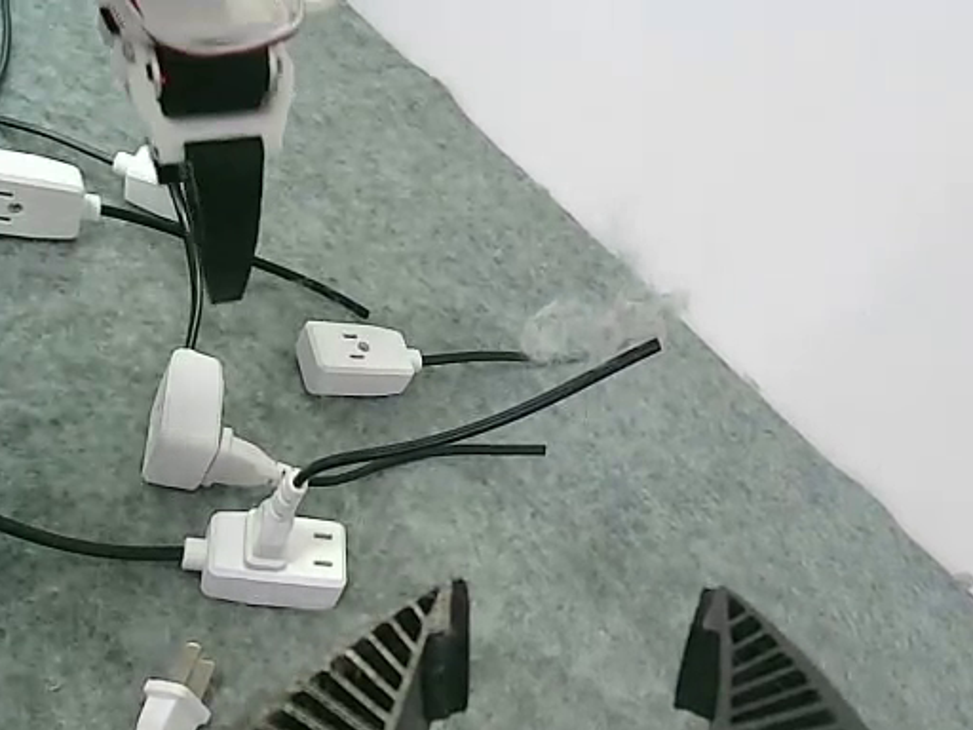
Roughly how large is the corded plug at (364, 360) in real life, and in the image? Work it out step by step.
True size: about 5.8 cm
Edges: (296, 356), (421, 364)
Apparent size = sqrt((421 - 296)^2 + (364 - 356)^2) = 125 px
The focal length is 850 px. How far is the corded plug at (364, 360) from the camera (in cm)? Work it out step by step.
Distance from the camera = focal length * true size / apparent size = 850 * 5.8 / 125 = 39.4 cm
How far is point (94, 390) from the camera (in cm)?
33.3
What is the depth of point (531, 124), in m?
0.599
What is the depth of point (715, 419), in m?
0.536
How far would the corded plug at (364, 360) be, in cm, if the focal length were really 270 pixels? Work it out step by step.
Distance from the camera = focal length * true size / apparent size = 270 * 5.8 / 125 = 12.5 cm
